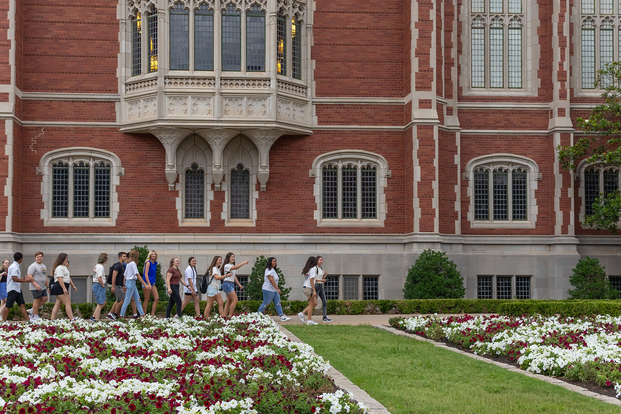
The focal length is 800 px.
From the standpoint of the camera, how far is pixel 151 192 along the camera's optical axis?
2613cm

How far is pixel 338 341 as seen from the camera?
1477 cm

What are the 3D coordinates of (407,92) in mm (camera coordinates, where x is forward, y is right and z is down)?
(26559, 3208, -3808)

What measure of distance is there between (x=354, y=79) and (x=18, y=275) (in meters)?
13.4

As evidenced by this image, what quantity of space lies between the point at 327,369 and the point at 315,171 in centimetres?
1608

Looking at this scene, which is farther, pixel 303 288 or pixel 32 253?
pixel 32 253

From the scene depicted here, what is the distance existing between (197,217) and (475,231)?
9.34 metres

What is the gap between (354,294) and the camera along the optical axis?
26.5 meters

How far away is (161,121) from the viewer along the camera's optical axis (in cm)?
2505

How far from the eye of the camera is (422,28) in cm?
2566

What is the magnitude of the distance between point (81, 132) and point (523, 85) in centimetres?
1495

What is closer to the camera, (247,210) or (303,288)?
(303,288)

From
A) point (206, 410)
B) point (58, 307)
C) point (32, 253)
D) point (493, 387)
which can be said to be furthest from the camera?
point (32, 253)

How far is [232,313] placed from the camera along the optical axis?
1863 cm

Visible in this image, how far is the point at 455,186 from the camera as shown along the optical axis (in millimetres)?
26584

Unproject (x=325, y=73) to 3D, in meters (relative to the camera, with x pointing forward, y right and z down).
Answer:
(26.84, 0.52, -4.46)

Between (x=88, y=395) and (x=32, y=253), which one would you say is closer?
(x=88, y=395)

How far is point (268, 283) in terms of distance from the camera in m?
19.2

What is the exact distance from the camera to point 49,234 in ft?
83.7

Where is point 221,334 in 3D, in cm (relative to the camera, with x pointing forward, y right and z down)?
(1422, -156, 225)

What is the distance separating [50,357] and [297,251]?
1514cm

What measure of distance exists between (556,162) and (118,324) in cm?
1667

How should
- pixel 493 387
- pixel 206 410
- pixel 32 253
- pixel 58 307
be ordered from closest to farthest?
pixel 206 410 → pixel 493 387 → pixel 58 307 → pixel 32 253
